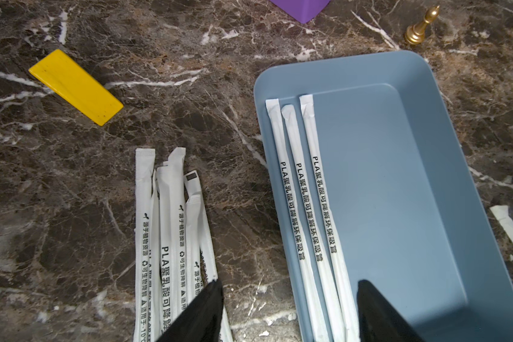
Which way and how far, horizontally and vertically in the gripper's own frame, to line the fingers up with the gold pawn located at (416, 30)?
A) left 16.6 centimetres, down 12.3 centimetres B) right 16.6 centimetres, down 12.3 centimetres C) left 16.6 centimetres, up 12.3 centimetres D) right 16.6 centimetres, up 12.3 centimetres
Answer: D
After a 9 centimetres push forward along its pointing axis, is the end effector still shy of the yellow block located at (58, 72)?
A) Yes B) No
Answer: A
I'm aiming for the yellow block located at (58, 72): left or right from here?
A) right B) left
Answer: B
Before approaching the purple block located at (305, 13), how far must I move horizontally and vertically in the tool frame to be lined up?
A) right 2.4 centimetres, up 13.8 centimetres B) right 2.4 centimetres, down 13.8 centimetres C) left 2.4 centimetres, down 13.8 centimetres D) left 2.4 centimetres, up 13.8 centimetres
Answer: A
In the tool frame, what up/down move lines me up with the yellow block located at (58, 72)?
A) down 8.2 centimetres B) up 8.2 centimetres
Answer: B
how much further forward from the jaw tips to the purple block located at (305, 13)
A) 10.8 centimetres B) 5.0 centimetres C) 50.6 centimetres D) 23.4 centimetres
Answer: D
